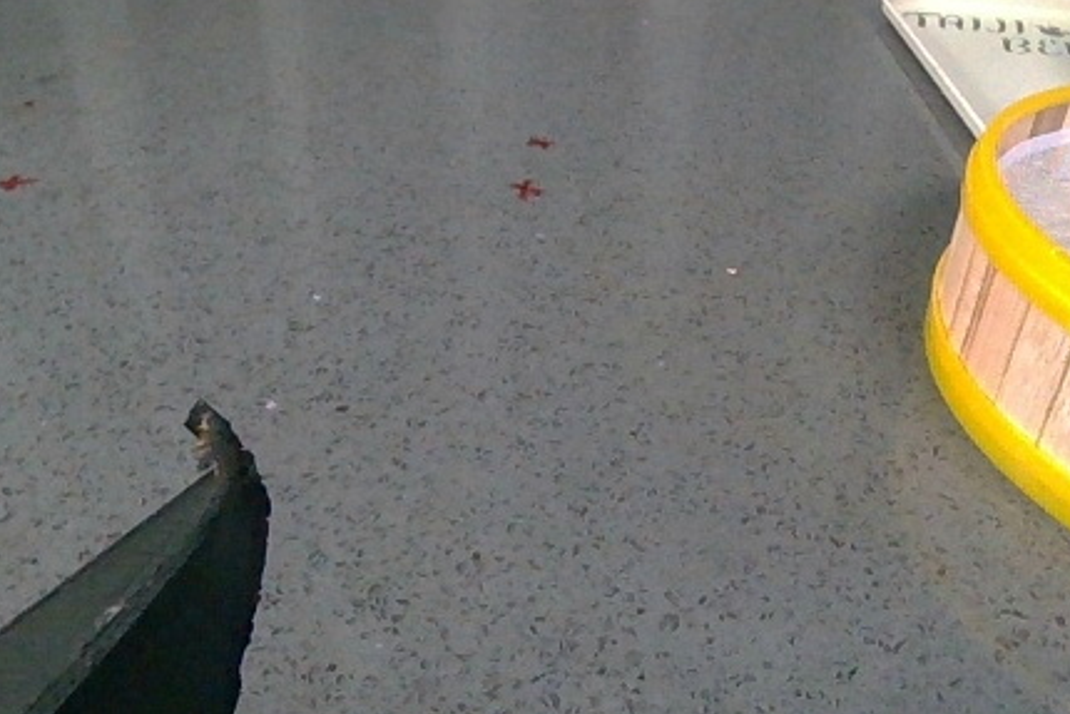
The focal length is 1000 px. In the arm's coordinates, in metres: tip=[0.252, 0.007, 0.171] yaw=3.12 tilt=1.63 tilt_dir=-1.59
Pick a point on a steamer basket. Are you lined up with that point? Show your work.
Steamer basket: pixel (1051, 364)
Spot straight below the gripper: below the picture
Error right in the picture ≈ 0.115 m
Error up in the picture ≈ 0.142 m
Picture right, in the arm's axes = (cos(yaw), sin(yaw)) = (cos(3.12), sin(3.12)) = (-1.000, 0.022)
Picture up, in the arm's axes = (-sin(yaw), cos(yaw)) = (-0.022, -1.000)
Move = error right × picture right + error up × picture up = 0.115 × (-1.000, 0.022) + 0.142 × (-0.022, -1.000) = (-0.118, -0.139) m
Goal = tip + move = (0.252, 0.007) + (-0.118, -0.139) = (0.134, -0.132) m
Distance to move = √((-0.118)² + (-0.139)²) = 0.182 m
Lined up (within 0.02 m)? 0.182 ≥ 0.02, so no
